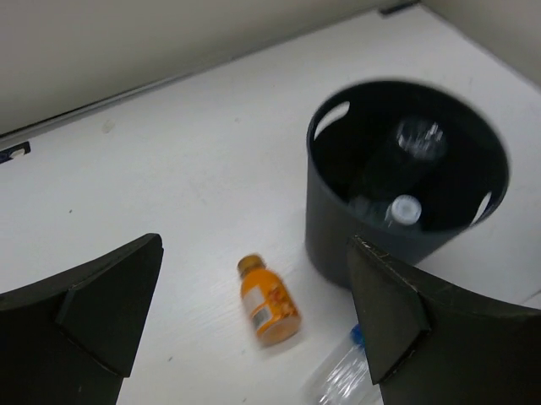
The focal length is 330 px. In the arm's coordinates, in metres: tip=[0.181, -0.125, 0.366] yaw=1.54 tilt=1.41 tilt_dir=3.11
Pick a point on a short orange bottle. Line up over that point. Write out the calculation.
Short orange bottle: pixel (269, 305)
Going straight down, the gripper lands at: (260, 348)
Error right in the image ≈ 0.011 m
Error up in the image ≈ 0.041 m
Image right, in the arm's axes = (cos(yaw), sin(yaw)) = (cos(1.54), sin(1.54)) = (0.031, 1.000)
Image up, in the arm's axes = (-sin(yaw), cos(yaw)) = (-1.000, 0.031)
Move = error right × image right + error up × image up = 0.011 × (0.031, 1.000) + 0.041 × (-1.000, 0.031) = (-0.041, 0.012) m
New position = tip + move = (0.181, -0.125) + (-0.041, 0.012) = (0.140, -0.113) m
Length of the move = √((-0.041)² + 0.012²) = 0.043 m
Lined up to begin with (within 0.02 m)? 0.043 ≥ 0.02, so no
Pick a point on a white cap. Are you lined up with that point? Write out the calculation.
White cap: pixel (404, 210)
Going straight down, the gripper lands at: (260, 348)
Error right in the image ≈ 0.146 m
Error up in the image ≈ 0.105 m
Image right, in the arm's axes = (cos(yaw), sin(yaw)) = (cos(1.54), sin(1.54)) = (0.031, 1.000)
Image up, in the arm's axes = (-sin(yaw), cos(yaw)) = (-1.000, 0.031)
Move = error right × image right + error up × image up = 0.146 × (0.031, 1.000) + 0.105 × (-1.000, 0.031) = (-0.100, 0.149) m
New position = tip + move = (0.181, -0.125) + (-0.100, 0.149) = (0.081, 0.024) m
Length of the move = √((-0.100)² + 0.149²) = 0.179 m
Lined up (within 0.02 m)? 0.179 ≥ 0.02, so no
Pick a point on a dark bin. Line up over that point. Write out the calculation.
Dark bin: pixel (472, 173)
Going straight down, the gripper lands at: (260, 348)
Error right in the image ≈ 0.226 m
Error up in the image ≈ 0.149 m
Image right, in the arm's axes = (cos(yaw), sin(yaw)) = (cos(1.54), sin(1.54)) = (0.031, 1.000)
Image up, in the arm's axes = (-sin(yaw), cos(yaw)) = (-1.000, 0.031)
Move = error right × image right + error up × image up = 0.226 × (0.031, 1.000) + 0.149 × (-1.000, 0.031) = (-0.142, 0.231) m
New position = tip + move = (0.181, -0.125) + (-0.142, 0.231) = (0.039, 0.106) m
Length of the move = √((-0.142)² + 0.231²) = 0.271 m
Lined up to begin with (within 0.02 m)? 0.271 ≥ 0.02, so no
